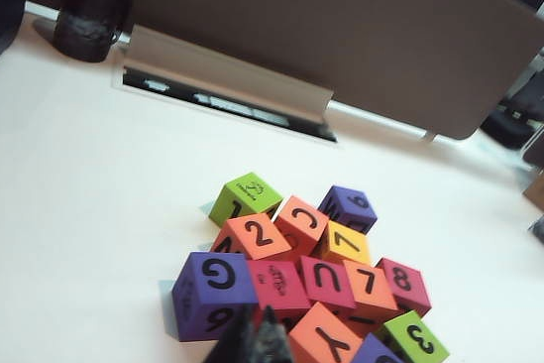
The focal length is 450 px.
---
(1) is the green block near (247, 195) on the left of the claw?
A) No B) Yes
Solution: B
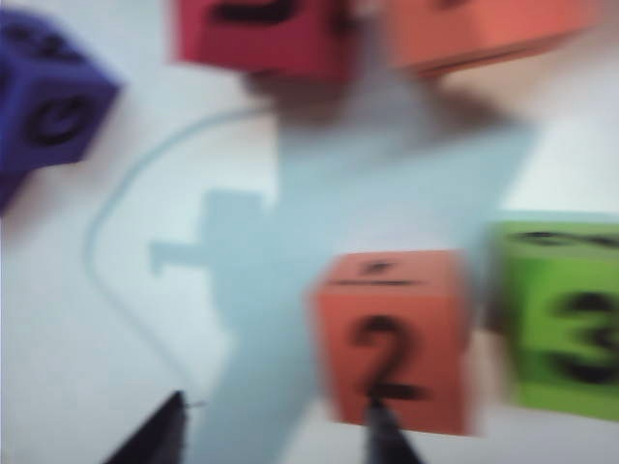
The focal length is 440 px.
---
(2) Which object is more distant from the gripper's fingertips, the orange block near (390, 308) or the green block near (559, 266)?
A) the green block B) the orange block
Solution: A
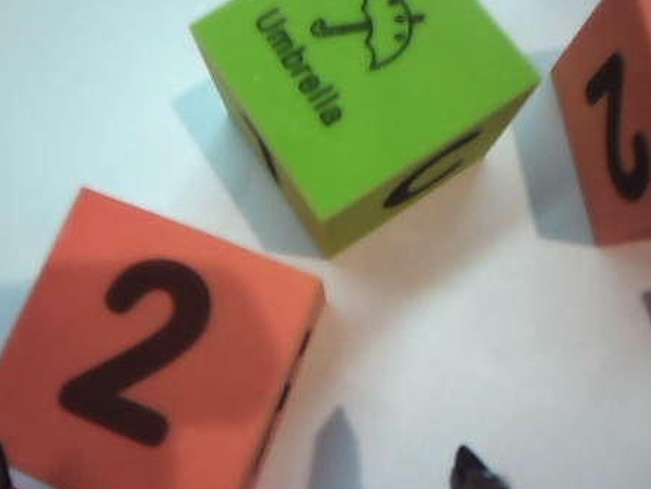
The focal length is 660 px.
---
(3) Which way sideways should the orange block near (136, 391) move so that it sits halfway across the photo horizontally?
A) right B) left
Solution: A
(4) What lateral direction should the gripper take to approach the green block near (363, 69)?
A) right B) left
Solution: A
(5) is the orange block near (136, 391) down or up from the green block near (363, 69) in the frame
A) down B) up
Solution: A
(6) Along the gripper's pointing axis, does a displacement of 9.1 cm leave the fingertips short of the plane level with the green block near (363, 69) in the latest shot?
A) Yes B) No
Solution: B
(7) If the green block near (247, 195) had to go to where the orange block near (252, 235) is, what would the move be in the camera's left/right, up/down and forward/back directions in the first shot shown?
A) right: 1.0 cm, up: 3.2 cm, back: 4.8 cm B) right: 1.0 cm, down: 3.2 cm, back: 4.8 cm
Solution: B
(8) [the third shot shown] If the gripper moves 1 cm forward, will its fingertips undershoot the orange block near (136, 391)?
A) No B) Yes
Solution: B
